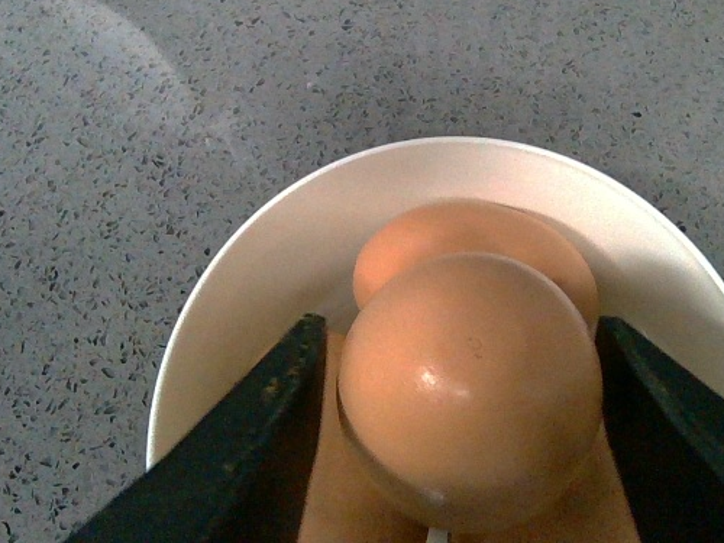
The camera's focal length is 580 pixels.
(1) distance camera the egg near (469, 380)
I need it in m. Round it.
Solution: The camera is 0.08m from the egg near (469, 380).
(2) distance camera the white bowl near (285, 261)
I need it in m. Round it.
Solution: The camera is 0.13m from the white bowl near (285, 261).
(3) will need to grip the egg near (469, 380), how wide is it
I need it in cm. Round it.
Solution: Something like 4cm.
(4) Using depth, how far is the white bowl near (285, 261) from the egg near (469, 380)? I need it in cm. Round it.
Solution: Roughly 6cm in a straight line.
